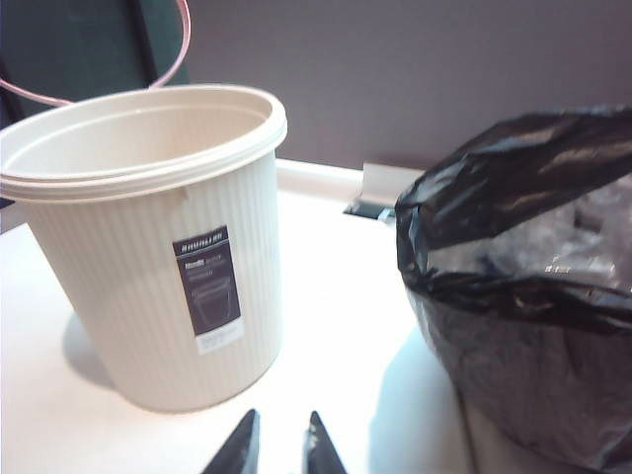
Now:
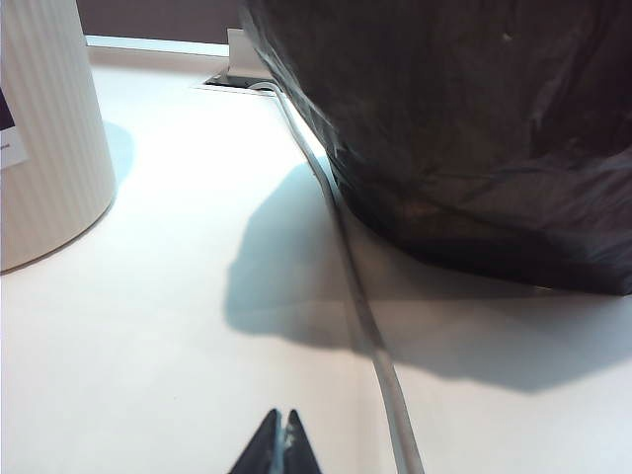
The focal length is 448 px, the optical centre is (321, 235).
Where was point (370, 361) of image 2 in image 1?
out of view
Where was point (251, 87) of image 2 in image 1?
[379, 218]
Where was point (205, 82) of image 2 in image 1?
[346, 210]
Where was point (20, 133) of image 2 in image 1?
[242, 320]
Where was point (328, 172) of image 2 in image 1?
hidden
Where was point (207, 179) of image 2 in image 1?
[350, 325]
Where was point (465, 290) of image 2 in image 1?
out of view
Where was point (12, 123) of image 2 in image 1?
[239, 314]
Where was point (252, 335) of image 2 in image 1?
out of view
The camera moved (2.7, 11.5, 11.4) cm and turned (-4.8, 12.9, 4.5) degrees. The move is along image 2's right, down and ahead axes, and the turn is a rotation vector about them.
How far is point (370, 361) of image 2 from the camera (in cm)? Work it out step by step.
In image 1: out of view, so can't triangulate
Estimated depth ≈ 24.6 cm
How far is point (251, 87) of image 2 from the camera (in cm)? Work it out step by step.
In image 1: (379, 218)
Lens distortion: small
Without the rotation = (379, 218) rotated by (4.8, -12.9, -4.5) degrees = (275, 180)
Disparity in y = 180 − 87 = 93 px
Pixels from centre = 180 − 235 = -55 px
Depth = (focal length × move down − pixels from centre × move ahead) / disparity = (448 × 11.5 − (-55) × 11.4) / 93 = (5152 − (-627)) / 93 = 5779 / 93 = 62.1 cm
